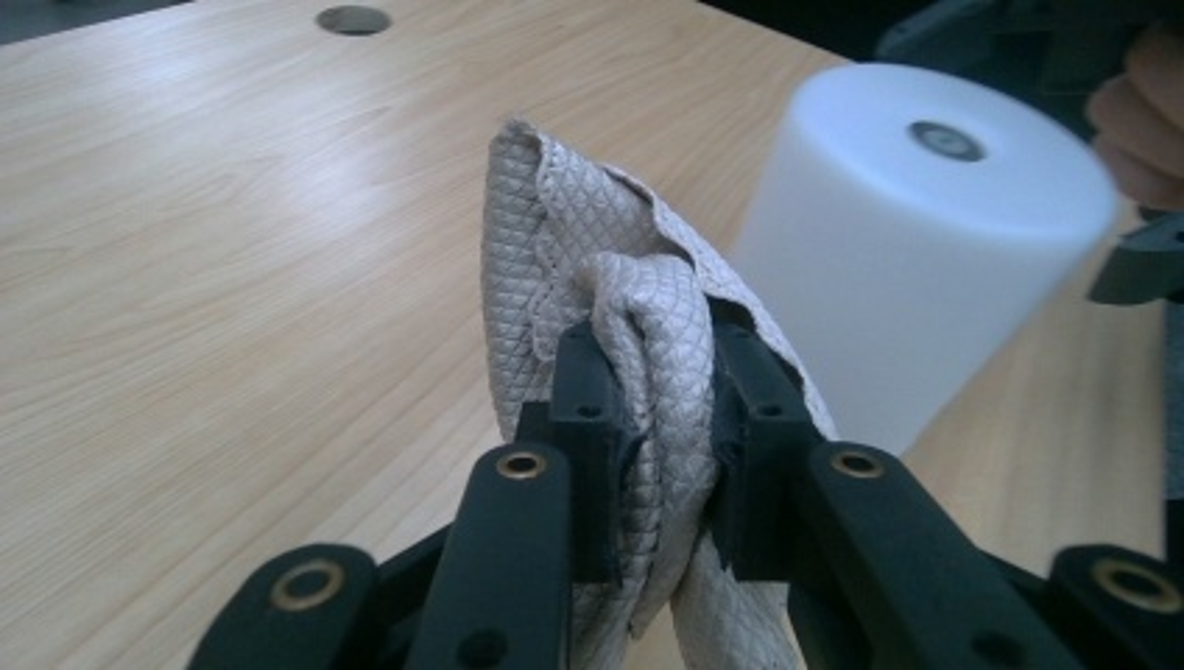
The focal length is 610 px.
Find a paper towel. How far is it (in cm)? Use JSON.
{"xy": [934, 205], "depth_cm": 13.3}
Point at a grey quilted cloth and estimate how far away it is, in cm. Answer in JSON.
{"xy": [629, 269], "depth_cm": 9.3}
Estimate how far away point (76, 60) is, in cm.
34.1
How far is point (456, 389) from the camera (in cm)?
22.8
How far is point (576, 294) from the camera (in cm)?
10.5
